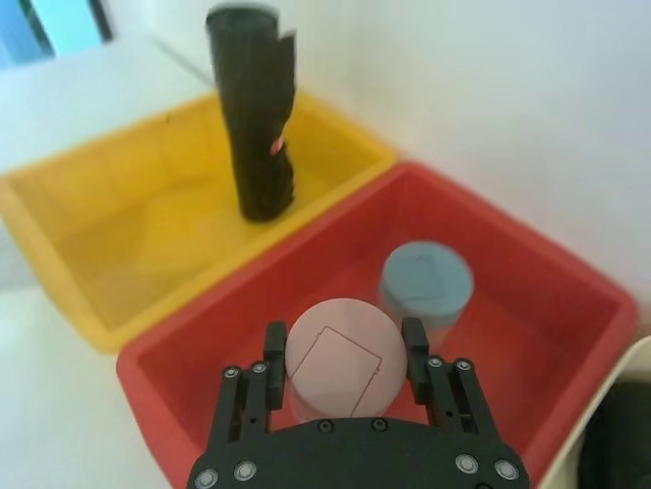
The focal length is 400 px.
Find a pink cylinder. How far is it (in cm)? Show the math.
Pixel: (336, 361)
Edges: (285, 358), (406, 358)
Size in pixels = 406 - 285 = 121 px
True size ≈ 4.7 cm
Distance from the camera = focal length × true size / size in pixels = 400 × 4.7 / 121 = 15.5 cm
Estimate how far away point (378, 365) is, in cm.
15.5
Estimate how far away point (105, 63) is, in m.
0.601
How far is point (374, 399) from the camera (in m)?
0.149
